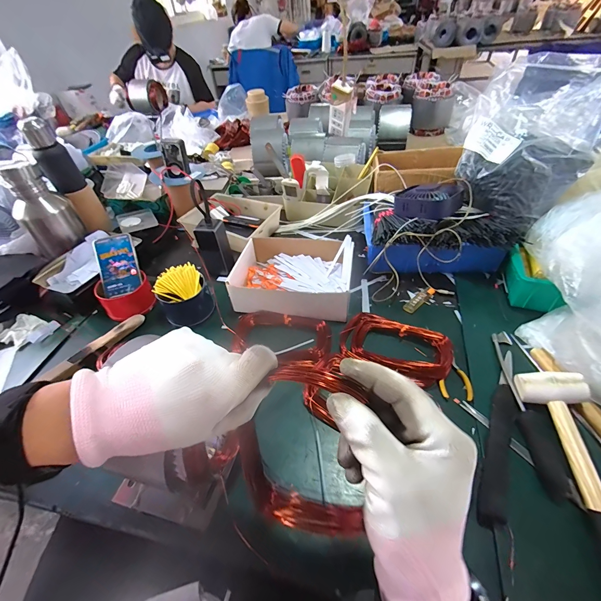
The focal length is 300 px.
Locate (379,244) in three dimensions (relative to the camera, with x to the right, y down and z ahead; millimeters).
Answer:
(167, -119, 632)

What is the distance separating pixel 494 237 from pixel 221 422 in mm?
594

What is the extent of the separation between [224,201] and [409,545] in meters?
0.89

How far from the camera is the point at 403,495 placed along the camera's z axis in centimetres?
16.7

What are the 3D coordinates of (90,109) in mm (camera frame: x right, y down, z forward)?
(-1440, -1312, 2061)

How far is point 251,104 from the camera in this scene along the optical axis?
1540 mm

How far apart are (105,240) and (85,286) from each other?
10.8 centimetres

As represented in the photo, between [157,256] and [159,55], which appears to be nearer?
[157,256]

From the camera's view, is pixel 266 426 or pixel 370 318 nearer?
pixel 266 426

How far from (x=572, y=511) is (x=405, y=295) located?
398 millimetres

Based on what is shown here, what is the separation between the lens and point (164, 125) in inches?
55.05

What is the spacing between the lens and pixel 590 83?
1.658 feet

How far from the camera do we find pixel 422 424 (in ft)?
0.61

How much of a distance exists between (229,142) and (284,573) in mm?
1448

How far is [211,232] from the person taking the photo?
66.1 centimetres

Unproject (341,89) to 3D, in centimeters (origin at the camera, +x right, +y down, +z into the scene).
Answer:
(11.3, -57.4, 81.8)

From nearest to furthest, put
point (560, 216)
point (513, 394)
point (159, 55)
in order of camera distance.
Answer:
point (513, 394) → point (560, 216) → point (159, 55)

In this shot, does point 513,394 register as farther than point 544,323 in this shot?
No

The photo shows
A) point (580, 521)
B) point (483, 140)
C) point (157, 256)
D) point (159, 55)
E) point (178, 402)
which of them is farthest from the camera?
point (159, 55)

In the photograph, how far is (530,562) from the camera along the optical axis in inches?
13.01

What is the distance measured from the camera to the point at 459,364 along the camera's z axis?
51.7cm

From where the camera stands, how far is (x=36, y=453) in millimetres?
195

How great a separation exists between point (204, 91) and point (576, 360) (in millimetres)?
2238
